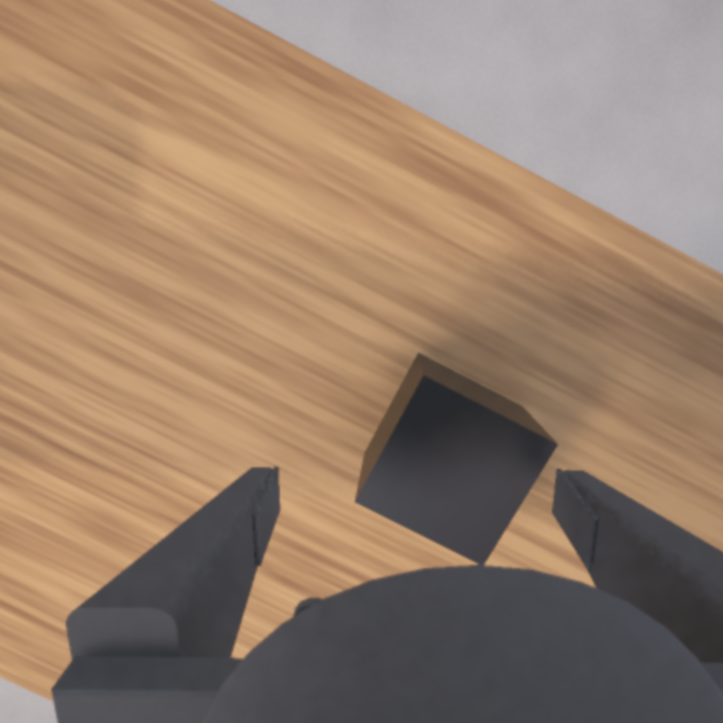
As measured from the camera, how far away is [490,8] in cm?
16.3

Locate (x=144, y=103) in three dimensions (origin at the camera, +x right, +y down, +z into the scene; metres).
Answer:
(-0.071, -0.085, 0.174)

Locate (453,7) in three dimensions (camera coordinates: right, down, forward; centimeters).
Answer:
(2.9, -11.1, 16.3)

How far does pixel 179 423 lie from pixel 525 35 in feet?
0.573

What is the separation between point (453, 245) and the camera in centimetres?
17.4

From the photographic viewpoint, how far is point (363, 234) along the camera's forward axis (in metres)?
0.176

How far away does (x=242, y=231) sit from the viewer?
0.179 meters

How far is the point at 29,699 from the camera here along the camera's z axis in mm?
218

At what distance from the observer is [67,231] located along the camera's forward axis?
18.3 centimetres

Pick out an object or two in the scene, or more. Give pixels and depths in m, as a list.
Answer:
- block [451,459]: 0.143 m

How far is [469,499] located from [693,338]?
9.9 cm

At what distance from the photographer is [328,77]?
169 millimetres

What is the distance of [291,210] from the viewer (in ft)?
0.579
